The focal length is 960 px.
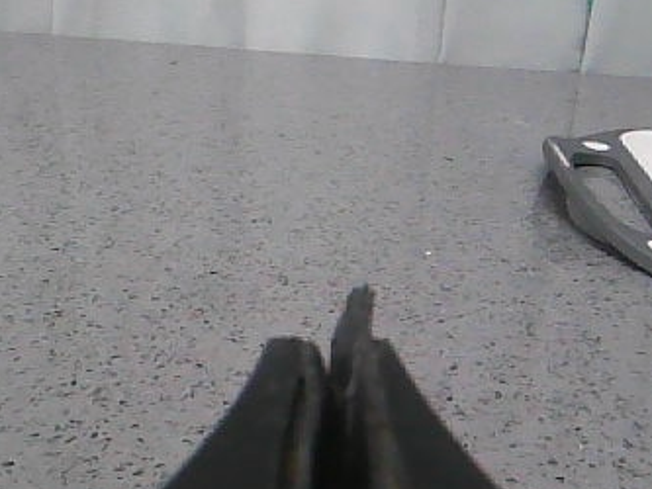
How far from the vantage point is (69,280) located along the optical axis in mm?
376

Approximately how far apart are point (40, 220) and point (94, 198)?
33mm

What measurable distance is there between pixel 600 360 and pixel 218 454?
272 millimetres

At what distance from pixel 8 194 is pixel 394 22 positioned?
40.2 cm

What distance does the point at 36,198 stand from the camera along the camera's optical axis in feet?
1.485

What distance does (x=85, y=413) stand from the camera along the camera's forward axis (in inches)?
11.63

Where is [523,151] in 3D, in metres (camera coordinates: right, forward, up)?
(0.118, 0.567, 0.055)

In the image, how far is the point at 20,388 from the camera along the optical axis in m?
0.306

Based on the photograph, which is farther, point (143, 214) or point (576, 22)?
point (576, 22)

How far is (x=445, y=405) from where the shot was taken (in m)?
0.310

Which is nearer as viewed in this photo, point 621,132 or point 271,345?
point 271,345

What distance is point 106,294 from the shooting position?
367mm

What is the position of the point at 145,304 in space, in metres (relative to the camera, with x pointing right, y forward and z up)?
(-0.067, 0.362, -0.022)

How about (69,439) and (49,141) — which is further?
(49,141)

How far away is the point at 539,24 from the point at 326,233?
407 mm

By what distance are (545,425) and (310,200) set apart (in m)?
0.202

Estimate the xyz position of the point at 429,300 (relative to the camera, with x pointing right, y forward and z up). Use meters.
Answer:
(0.041, 0.379, -0.022)

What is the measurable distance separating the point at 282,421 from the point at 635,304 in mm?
314

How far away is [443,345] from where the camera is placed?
34.5 centimetres

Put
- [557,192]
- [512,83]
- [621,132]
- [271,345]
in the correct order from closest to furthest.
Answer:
1. [271,345]
2. [557,192]
3. [621,132]
4. [512,83]

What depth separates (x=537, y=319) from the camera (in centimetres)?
36.8

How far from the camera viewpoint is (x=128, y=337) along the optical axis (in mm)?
339

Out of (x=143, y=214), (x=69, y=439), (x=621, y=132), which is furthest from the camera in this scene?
(x=621, y=132)
